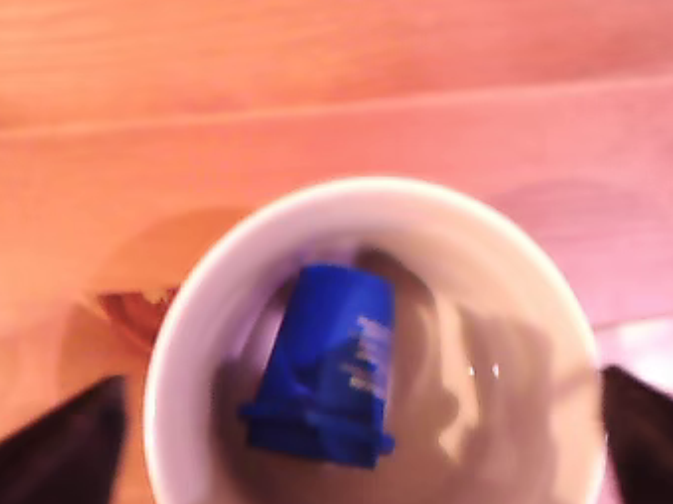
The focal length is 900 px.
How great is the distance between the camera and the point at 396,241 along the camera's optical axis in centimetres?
19.6

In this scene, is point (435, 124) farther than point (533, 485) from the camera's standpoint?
Yes

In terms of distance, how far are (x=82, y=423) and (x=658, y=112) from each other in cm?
18.8

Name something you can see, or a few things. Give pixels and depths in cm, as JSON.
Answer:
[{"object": "coffee cup", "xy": [505, 501], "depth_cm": 18.7}]

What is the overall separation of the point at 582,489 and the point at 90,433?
0.290 ft

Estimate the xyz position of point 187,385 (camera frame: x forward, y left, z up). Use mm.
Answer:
(174, 28, -26)

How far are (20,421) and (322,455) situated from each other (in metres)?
0.09

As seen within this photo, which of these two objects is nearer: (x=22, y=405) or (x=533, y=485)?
(x=533, y=485)

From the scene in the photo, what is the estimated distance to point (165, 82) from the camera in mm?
247

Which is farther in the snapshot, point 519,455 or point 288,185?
point 288,185

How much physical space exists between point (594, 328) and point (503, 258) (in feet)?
0.26

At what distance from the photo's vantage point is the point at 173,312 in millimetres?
159

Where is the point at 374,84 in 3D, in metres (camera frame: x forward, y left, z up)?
(0.248, -0.010, 0.047)

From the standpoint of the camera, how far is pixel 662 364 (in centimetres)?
24.0

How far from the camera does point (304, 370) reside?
7.70 inches

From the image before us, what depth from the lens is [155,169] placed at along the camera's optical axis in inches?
9.60

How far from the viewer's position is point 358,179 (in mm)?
164

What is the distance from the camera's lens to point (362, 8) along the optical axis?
9.85 inches
